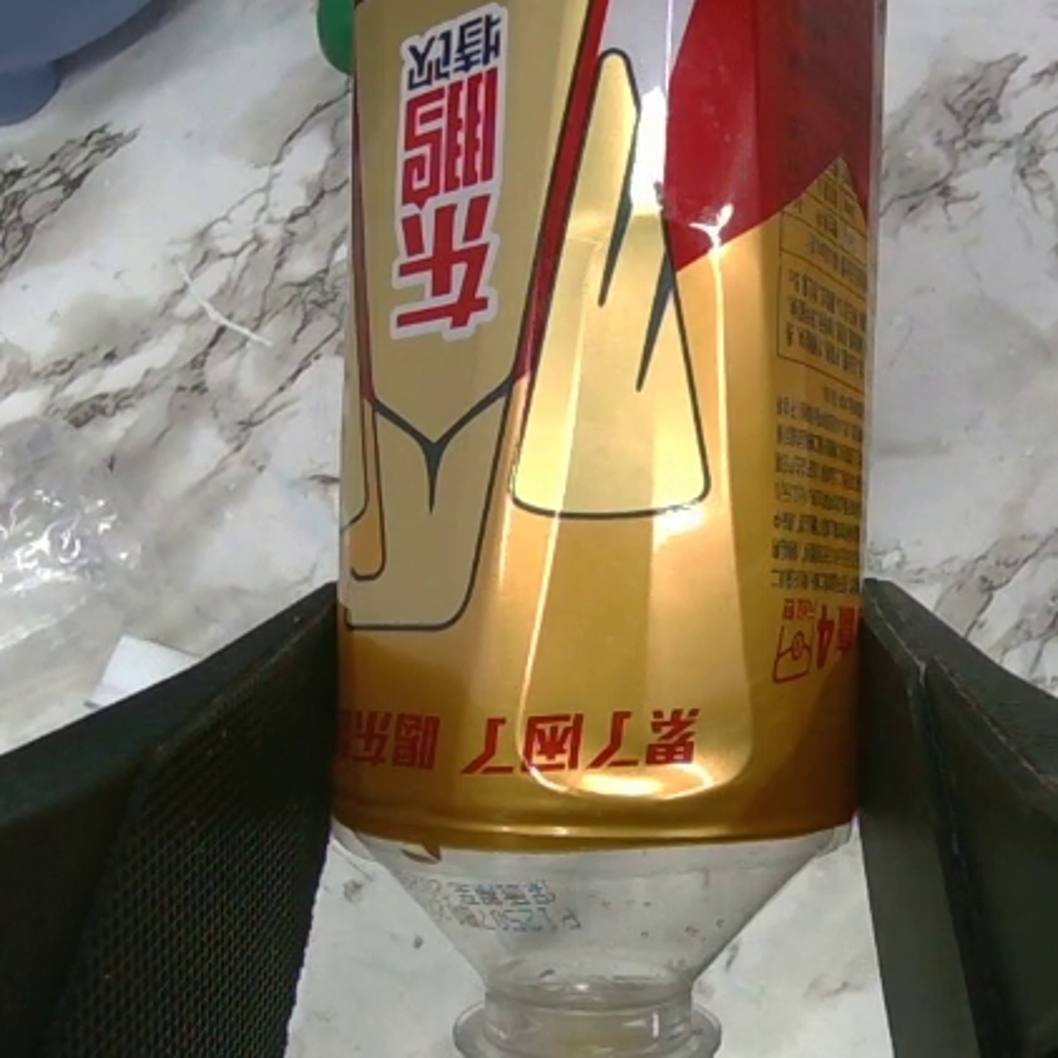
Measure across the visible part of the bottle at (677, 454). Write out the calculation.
True size ≈ 6.0 cm
Edges: (342, 447), (862, 459)
Apparent size = sqrt((862 - 342)^2 + (459 - 447)^2) = 520 px
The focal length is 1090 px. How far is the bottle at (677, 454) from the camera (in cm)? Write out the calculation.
Depth = focal length * true size / apparent size = 1090 * 6.0 / 520 = 12.6 cm
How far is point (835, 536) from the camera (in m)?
0.124
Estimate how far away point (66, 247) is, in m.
0.339
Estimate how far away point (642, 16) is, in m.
0.116
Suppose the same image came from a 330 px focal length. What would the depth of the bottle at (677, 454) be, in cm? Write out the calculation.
Depth = focal length * true size / apparent size = 330 * 6.0 / 520 = 3.8 cm
